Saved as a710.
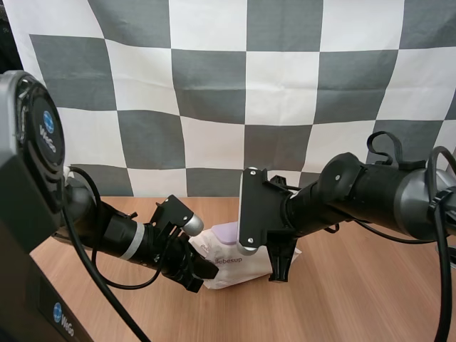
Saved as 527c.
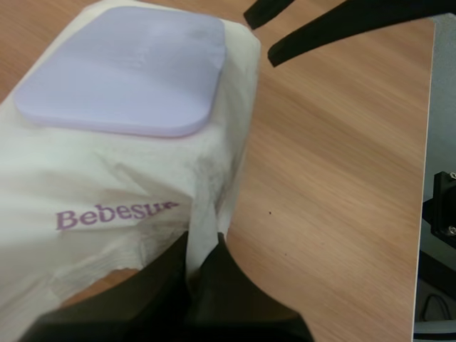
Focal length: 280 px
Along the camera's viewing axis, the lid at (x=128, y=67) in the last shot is 106 mm out.
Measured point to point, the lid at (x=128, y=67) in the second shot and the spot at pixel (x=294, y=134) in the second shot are 175 mm apart.
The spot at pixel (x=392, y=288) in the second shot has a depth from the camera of 202 mm.
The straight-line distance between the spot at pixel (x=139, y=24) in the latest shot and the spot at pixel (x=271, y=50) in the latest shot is 70 mm.
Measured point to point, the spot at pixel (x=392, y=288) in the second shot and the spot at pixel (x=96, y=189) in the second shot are 213 mm apart.
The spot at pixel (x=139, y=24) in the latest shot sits 134 mm from the camera.
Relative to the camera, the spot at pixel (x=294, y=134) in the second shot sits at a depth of 253 mm.
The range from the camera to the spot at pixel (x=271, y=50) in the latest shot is 109 mm.
